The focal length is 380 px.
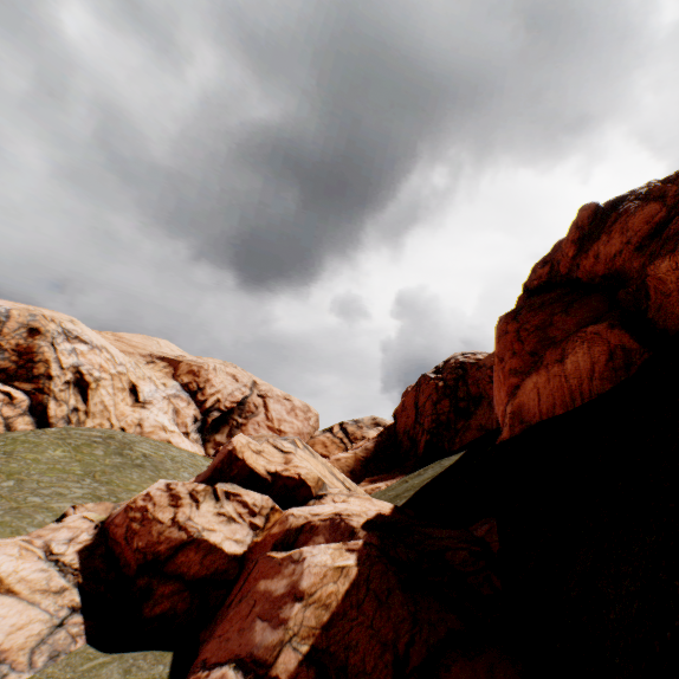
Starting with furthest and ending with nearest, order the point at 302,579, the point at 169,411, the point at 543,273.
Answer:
the point at 169,411, the point at 543,273, the point at 302,579

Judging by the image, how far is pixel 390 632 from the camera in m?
7.54

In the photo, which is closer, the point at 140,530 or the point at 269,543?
the point at 269,543

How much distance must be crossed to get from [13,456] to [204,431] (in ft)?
106

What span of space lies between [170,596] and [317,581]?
21.8 ft

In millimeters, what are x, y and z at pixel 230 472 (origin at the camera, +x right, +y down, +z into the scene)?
(-4939, 6058, 16905)

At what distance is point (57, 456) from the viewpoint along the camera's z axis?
88.9 ft

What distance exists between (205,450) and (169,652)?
4976 cm

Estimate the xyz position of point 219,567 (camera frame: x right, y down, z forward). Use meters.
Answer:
(-3.94, 7.51, 12.18)

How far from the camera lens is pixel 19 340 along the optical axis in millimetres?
35764

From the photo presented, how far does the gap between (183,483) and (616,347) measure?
1734 cm

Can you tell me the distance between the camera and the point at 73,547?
524 inches

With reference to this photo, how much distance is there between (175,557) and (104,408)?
115ft

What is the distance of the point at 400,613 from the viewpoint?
7.87 m

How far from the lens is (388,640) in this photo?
7397mm

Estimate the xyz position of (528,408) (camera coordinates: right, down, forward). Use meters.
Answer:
(8.06, 3.01, 15.96)

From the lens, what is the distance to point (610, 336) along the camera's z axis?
1369 cm

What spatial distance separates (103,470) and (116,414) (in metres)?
18.7

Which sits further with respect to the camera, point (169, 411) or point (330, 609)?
point (169, 411)

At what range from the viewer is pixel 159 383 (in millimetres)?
53738

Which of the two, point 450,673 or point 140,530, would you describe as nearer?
point 450,673

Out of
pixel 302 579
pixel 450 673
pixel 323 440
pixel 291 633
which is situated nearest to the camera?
pixel 450 673

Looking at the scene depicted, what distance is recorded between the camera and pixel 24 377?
34.5m
